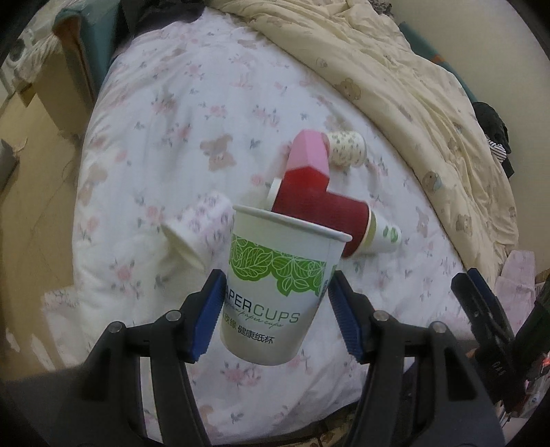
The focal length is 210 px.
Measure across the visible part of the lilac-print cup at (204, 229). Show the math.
Real span ≈ 5.7 cm
Endpoints: (189, 206), (219, 251)
Span in the image = sqrt((219 - 189)^2 + (251 - 206)^2) = 54 px
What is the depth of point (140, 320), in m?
0.19
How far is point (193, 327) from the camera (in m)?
0.07
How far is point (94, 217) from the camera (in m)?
0.19
